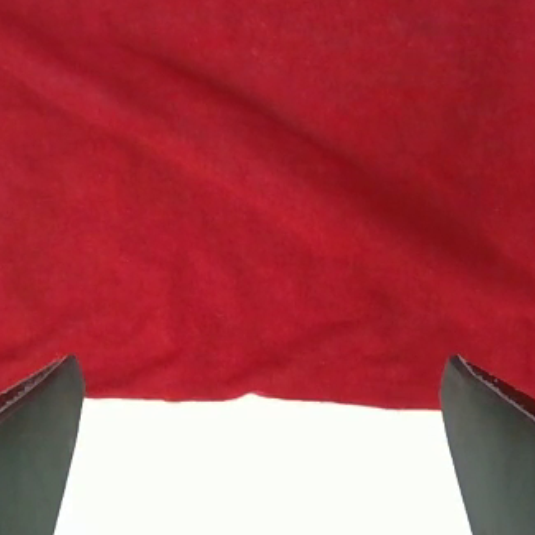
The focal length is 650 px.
Gripper needs to go left or right to reach the cloth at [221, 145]?
Answer: Left.
How deep is the cloth relative to the fingertips, in the gripper's pointing direction, in inches?
Answer: Approx. 5.1 inches.
